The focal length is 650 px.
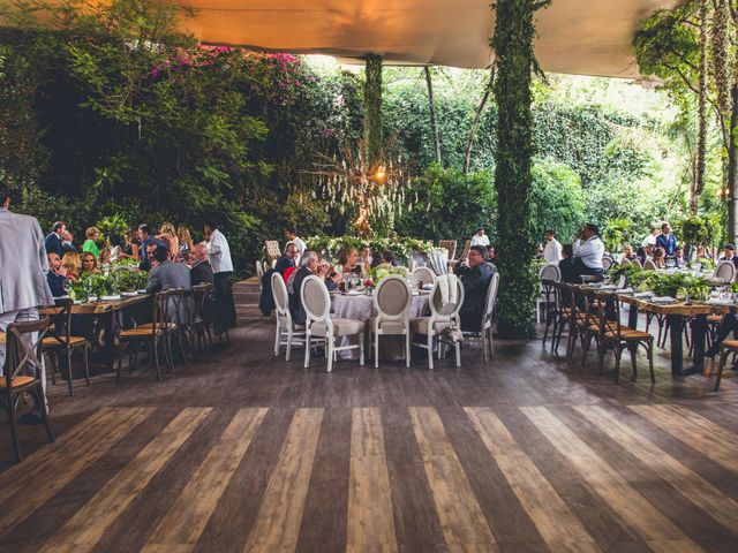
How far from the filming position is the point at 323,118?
17.6 metres

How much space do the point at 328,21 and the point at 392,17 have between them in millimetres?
1063

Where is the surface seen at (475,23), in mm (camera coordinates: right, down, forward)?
(1769, -4197, 10773)

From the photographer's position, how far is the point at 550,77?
18.2 m

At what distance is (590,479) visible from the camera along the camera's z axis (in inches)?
149

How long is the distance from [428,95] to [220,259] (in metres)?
12.1

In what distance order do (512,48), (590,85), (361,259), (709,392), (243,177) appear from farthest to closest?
1. (590,85)
2. (243,177)
3. (361,259)
4. (512,48)
5. (709,392)

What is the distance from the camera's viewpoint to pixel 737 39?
10117 mm

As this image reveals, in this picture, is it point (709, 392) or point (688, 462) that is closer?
point (688, 462)

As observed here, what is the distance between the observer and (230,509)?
11.2 ft

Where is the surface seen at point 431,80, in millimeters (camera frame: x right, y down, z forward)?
(1913, -5986, 19781)

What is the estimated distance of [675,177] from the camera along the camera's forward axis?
744 inches

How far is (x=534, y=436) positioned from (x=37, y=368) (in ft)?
11.6

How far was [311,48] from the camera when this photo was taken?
12.5 metres

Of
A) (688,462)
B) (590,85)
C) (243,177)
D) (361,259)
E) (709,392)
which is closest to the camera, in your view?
(688,462)

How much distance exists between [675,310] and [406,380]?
261 cm

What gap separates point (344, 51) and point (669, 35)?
20.1ft

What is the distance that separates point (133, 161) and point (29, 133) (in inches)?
75.4

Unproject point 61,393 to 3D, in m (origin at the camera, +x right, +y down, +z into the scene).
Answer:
(-2.88, 1.10, 6.08)

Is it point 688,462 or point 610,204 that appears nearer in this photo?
point 688,462

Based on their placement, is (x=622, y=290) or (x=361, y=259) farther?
(x=361, y=259)

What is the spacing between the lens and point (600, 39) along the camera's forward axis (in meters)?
11.5

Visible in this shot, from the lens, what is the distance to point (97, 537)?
310cm
